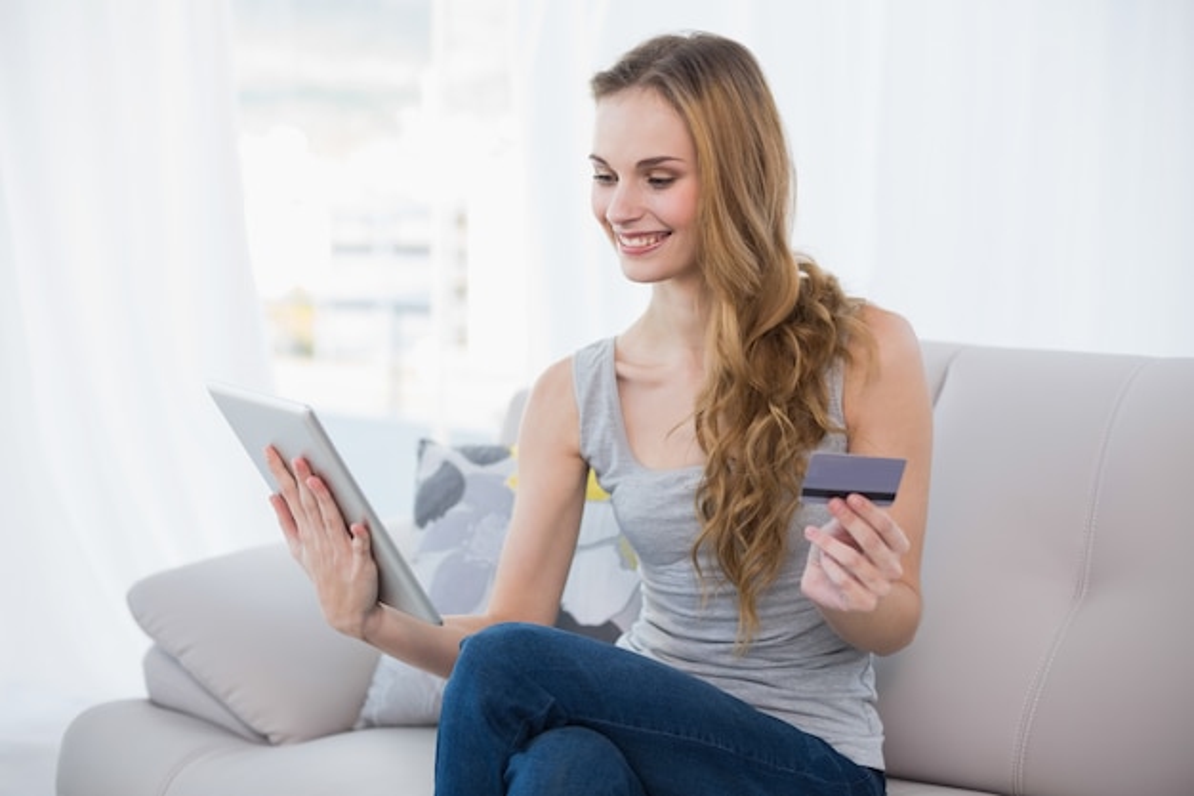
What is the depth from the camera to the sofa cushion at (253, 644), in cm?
215.2
